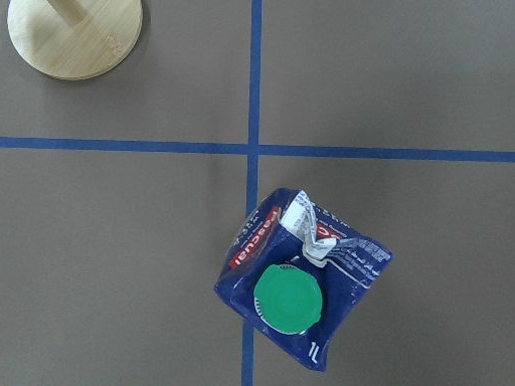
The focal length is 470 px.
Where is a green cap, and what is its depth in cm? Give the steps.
Position in the image: (287, 291)
Endpoints: (254, 299), (322, 299)
Size in pixels = 322 - 254 = 68 px
True size ≈ 3.3 cm
Depth = focal length · true size / size in pixels = 470 · 3.3 / 68 = 22.8 cm
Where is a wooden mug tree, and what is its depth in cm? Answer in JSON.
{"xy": [74, 19], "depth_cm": 42.9}
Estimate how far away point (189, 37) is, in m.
0.450
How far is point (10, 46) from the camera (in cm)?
44.8
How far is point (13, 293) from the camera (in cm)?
41.4
